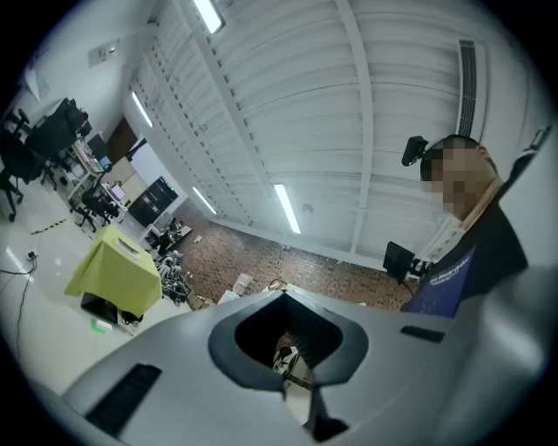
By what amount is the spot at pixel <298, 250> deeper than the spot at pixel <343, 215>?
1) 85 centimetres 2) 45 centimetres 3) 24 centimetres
1
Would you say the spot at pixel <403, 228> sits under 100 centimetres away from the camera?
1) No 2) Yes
1
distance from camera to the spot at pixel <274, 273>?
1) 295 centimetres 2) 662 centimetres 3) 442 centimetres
1
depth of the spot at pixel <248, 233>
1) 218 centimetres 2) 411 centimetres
2
